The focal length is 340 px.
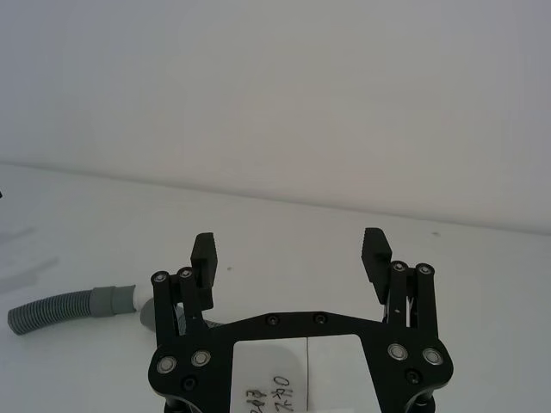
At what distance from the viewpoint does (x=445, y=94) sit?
0.370 m

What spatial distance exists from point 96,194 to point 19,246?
0.122m

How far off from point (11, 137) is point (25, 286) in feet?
0.976

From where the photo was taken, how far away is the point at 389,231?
0.429m

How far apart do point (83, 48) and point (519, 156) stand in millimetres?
553

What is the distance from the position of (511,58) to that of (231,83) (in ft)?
0.994

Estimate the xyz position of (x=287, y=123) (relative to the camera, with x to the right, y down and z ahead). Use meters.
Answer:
(0.013, -0.102, 0.417)

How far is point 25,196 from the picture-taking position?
45.8cm

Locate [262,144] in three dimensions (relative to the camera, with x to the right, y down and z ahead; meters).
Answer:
(-0.020, -0.080, 0.443)

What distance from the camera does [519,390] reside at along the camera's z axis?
27.1cm

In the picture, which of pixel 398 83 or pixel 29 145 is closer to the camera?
pixel 398 83

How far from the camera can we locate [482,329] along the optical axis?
0.314 metres

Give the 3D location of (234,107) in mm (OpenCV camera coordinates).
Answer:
(-53, -124, 424)

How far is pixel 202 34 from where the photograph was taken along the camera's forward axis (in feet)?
1.263

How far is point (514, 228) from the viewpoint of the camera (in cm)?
45.7

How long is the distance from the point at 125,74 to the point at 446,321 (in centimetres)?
46.9

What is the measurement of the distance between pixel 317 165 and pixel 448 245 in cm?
18.9

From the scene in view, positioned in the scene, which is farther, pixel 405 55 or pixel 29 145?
pixel 29 145

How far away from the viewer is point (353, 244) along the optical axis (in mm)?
405

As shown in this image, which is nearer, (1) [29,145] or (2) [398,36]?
(2) [398,36]

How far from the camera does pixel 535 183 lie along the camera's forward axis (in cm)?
42.0
